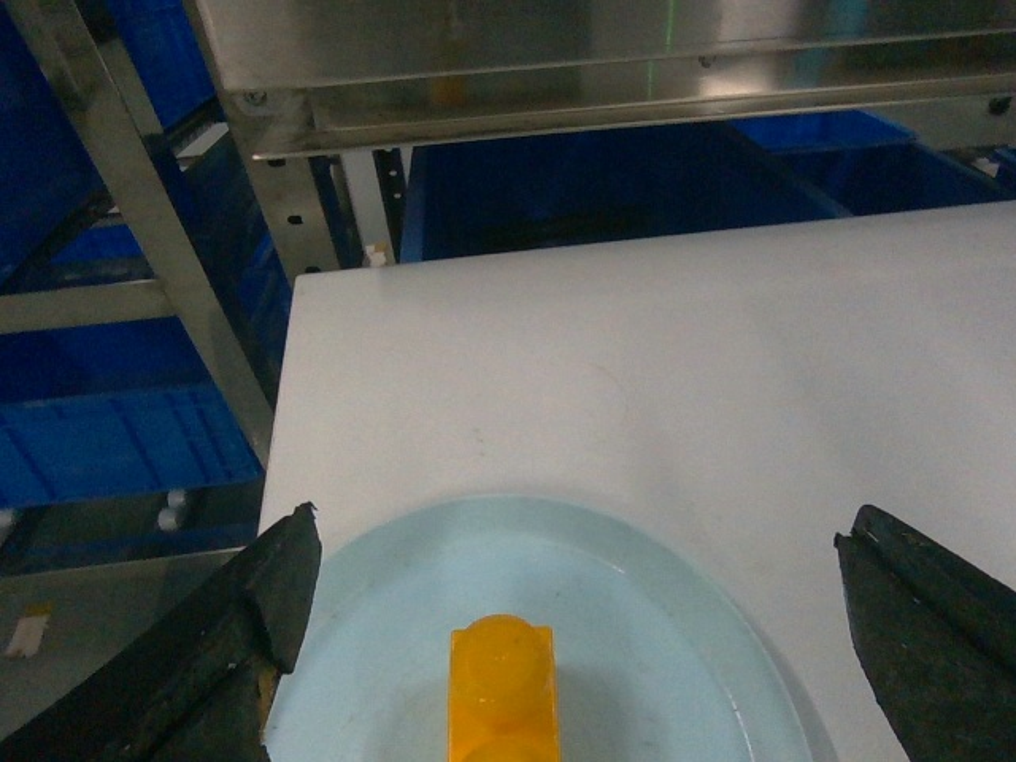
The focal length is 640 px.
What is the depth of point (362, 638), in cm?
22.7
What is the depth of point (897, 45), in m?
0.328
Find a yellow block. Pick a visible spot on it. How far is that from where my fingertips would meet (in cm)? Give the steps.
Where the fingertips would meet: pixel (577, 539), depth ≈ 10.0 cm
Yellow block: pixel (499, 691), depth ≈ 16.8 cm
Ahead = object depth - fingertip depth = 16.8 - 10.0 = 6.8 cm
Right of the fingertips ≈ -1.5 cm
Down from the fingertips ≈ 5.6 cm
Total distance = √(ahead² + right² + down²) = √(6.8² + (-1.5)² + 5.6²) = 8.9 cm
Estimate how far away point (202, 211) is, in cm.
49.1
